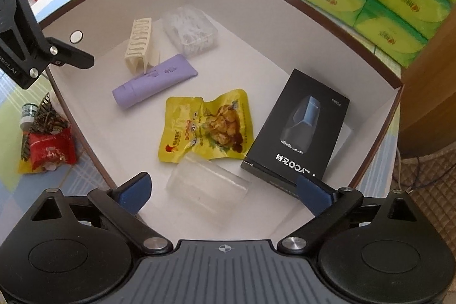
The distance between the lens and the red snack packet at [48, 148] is 23.4 cm.
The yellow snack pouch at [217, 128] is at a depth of 26.5 cm.
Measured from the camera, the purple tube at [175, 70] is 30.6 cm away.
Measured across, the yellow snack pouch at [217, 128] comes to 7.0 cm.
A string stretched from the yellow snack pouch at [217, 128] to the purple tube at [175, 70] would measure 10.3 cm.
